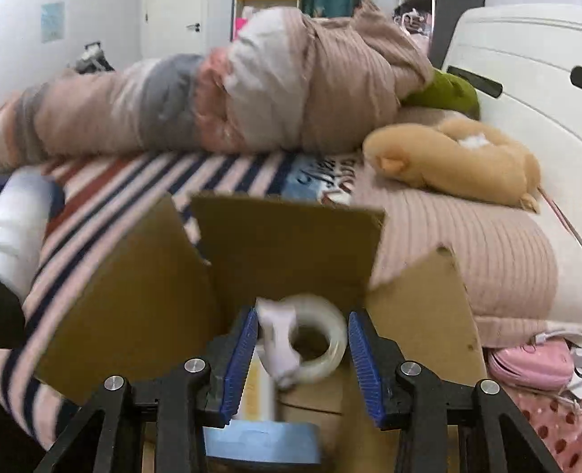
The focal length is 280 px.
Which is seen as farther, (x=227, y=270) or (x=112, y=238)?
(x=112, y=238)

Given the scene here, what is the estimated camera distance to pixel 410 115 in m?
0.599

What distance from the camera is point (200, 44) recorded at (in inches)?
97.56

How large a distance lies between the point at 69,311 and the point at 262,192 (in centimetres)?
43.4

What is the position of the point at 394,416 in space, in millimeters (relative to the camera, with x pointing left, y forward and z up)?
(-27, 58, -48)

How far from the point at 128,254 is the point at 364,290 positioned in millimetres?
160

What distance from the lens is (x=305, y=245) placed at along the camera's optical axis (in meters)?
0.181

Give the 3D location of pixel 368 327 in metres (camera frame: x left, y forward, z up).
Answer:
(-0.030, 0.100, -0.035)

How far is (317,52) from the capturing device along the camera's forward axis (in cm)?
46.1

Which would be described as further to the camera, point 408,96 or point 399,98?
point 408,96

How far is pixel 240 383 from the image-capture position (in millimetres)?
79

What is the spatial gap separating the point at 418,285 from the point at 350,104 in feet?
1.514

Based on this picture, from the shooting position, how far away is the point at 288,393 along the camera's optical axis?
229 millimetres

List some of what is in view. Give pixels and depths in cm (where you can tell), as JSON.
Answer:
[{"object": "clear tape roll", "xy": [322, 338]}, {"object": "tan plush toy", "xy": [457, 163], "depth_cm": 34.4}, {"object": "rolled duvet", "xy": [255, 87], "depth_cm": 48.5}, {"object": "blue box", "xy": [259, 442], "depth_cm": 13.5}]

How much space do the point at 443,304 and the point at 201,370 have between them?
123mm

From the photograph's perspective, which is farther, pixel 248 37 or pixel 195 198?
pixel 248 37

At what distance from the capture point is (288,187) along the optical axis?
52.9cm

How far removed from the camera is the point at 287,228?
0.176m
